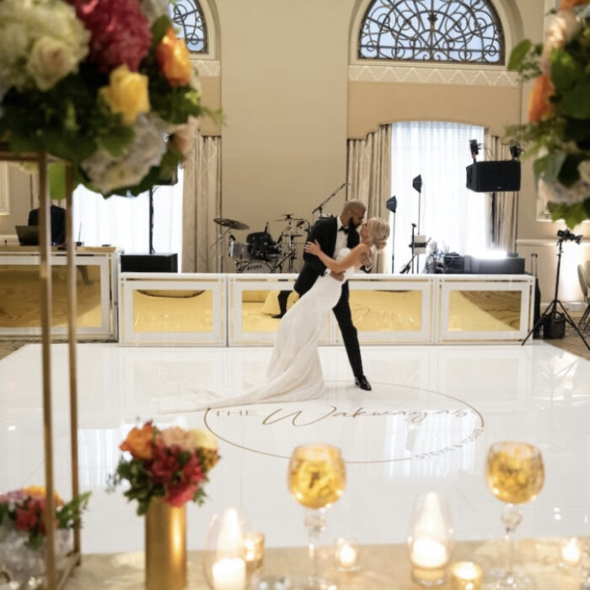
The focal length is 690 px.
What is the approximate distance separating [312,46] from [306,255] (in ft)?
20.9

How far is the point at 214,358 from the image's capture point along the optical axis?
22.8 ft

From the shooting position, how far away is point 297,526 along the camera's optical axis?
10.2ft

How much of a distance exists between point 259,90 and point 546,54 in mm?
9957

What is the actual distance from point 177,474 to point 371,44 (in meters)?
10.7

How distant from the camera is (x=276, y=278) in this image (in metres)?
7.54

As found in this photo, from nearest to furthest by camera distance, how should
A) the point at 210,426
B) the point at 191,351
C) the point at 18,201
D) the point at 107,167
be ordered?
the point at 107,167 → the point at 210,426 → the point at 191,351 → the point at 18,201

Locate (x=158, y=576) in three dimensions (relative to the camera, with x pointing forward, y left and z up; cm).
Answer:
(125, 25, -51)

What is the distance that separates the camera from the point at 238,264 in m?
10.5

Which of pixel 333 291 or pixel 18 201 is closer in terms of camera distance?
pixel 333 291

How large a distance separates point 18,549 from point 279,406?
3.91m

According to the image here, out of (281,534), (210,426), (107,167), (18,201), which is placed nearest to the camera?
(107,167)

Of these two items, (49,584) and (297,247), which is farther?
(297,247)

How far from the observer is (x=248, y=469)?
150 inches

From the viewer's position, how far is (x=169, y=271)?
8.01 m

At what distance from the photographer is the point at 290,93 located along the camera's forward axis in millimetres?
10742

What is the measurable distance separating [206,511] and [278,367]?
218 cm

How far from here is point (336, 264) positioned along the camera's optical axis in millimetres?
5172

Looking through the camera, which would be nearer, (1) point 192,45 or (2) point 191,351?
(2) point 191,351

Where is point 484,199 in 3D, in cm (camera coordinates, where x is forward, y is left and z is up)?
(1116, -304, 154)

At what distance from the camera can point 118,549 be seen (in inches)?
111

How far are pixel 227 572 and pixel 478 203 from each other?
35.0 feet

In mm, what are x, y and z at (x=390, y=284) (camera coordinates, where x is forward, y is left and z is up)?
(7648, -1054, 116)
